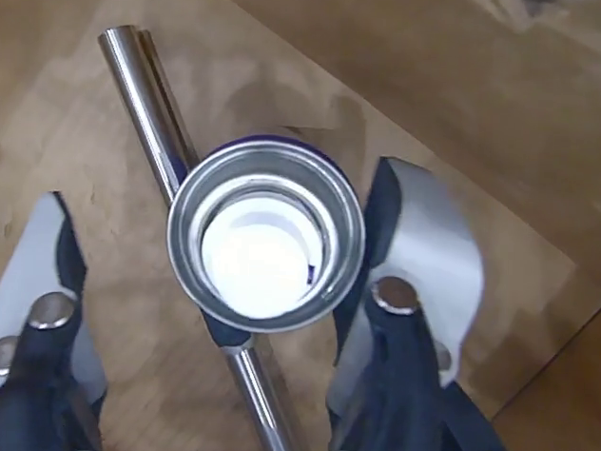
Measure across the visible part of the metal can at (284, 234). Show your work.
Real span ≈ 4.1 cm
Endpoints: (166, 234), (363, 234)
Span in pixels = 363 - 166 = 197 px
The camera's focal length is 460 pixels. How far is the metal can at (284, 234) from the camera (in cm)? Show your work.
Depth = focal length · real span / span in pixels = 460 · 4.1 / 197 = 9.6 cm
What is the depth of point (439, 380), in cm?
7.4
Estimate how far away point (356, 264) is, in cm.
9.1
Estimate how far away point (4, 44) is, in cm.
19.6
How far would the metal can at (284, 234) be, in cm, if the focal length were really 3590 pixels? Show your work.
Depth = focal length · real span / span in pixels = 3590 · 4.1 / 197 = 74.7 cm
